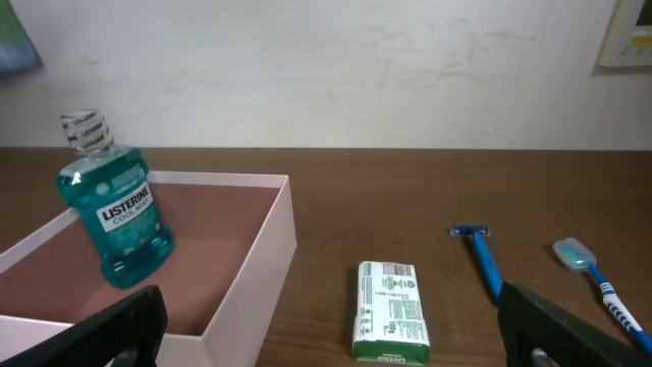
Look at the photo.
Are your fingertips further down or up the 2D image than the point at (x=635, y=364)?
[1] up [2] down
[1]
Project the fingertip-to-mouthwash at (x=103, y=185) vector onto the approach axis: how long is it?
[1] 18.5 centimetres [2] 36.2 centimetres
[1]
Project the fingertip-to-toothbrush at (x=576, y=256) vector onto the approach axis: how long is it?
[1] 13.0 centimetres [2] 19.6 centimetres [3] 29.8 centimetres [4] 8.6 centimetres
[2]
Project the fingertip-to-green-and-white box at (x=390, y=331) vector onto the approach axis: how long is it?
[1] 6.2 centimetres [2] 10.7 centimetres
[2]
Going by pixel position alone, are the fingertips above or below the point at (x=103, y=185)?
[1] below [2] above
[1]
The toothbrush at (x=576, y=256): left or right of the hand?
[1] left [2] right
[2]
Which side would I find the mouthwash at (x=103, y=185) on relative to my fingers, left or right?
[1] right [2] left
[2]
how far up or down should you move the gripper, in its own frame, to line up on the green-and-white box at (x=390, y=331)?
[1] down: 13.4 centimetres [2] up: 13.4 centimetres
[1]
